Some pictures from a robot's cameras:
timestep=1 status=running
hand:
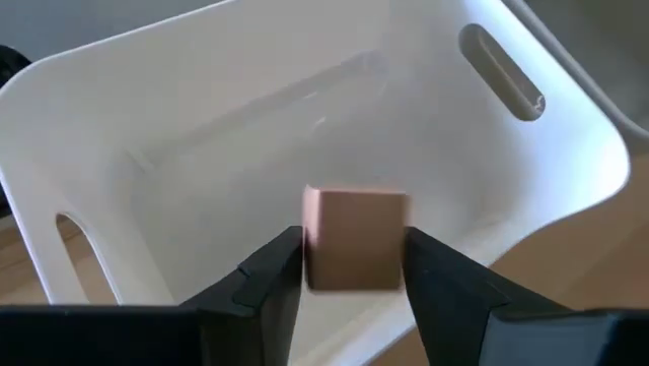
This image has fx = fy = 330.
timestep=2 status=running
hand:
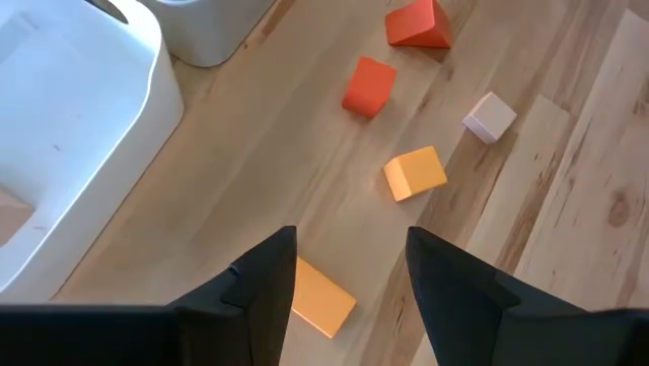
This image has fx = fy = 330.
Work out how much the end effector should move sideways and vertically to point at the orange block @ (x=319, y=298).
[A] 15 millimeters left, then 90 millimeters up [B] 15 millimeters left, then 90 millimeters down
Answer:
B
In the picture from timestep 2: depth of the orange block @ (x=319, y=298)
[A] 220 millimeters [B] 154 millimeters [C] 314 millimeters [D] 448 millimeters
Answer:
A
